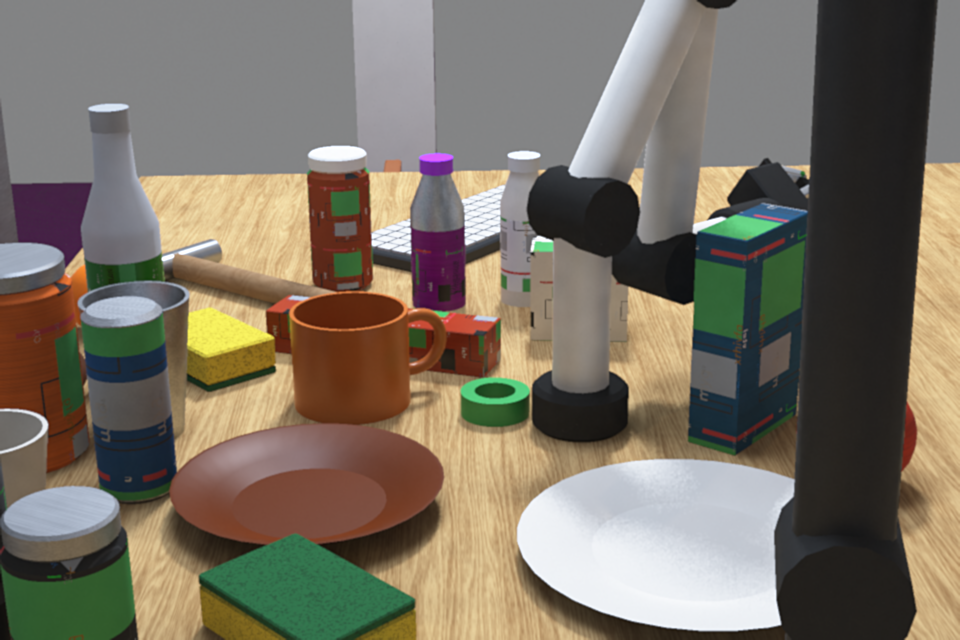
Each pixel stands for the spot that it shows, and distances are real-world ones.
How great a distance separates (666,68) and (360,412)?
34.3 cm

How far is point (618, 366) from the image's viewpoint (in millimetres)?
1191

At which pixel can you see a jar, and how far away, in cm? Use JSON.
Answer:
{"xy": [340, 219], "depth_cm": 134.8}

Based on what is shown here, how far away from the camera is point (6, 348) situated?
0.963 metres

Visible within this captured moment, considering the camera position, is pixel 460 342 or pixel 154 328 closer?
pixel 154 328

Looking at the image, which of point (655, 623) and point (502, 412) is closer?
point (655, 623)

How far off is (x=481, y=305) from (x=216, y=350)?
29.4cm

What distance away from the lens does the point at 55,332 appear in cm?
98.0

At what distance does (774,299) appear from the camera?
1.019 meters

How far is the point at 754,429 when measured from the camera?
1.038m

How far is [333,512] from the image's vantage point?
3.078 feet

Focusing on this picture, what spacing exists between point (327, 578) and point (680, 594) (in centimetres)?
20.9

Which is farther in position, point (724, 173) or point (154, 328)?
point (724, 173)

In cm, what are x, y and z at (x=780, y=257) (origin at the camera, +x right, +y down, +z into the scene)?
(21.5, -4.5, 101.3)

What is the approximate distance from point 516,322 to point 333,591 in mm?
543

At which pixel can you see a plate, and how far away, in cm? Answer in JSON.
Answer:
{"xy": [662, 542], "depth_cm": 89.5}

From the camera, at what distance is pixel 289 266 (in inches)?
57.58

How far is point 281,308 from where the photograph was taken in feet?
4.011

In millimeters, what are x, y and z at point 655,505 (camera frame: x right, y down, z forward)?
(117, 124, 943)
